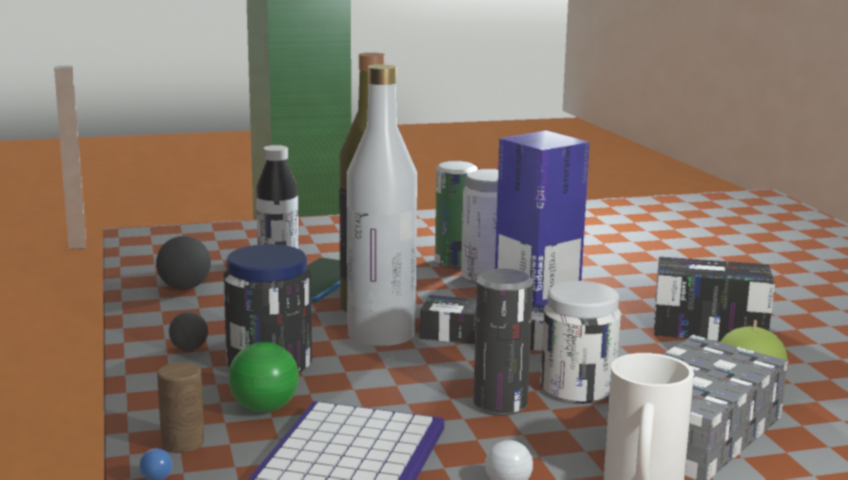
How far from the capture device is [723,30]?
4.752 metres

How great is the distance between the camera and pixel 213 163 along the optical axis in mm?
4993

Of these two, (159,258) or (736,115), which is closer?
(159,258)

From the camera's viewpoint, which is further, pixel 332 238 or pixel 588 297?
pixel 332 238

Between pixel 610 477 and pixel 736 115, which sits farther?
pixel 736 115

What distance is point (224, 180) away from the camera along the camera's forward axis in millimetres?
4719

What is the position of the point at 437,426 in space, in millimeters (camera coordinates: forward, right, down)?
(1055, 12, 170)

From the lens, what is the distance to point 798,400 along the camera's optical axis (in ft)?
3.776

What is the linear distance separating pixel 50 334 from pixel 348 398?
219.5 centimetres

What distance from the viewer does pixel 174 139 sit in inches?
213.90

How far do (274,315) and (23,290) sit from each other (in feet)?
8.279

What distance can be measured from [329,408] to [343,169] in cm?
33.6

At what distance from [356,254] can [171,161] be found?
3920mm

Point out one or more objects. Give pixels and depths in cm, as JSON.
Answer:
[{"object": "bottle", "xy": [276, 200], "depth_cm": 147.8}, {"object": "cylinder", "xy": [180, 407], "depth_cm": 101.4}]

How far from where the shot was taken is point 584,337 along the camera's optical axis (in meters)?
1.109

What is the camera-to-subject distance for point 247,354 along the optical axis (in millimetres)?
1086

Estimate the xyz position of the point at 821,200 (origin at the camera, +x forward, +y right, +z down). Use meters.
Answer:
(4.259, 1.464, -0.145)

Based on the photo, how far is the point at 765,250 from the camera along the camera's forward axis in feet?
5.307
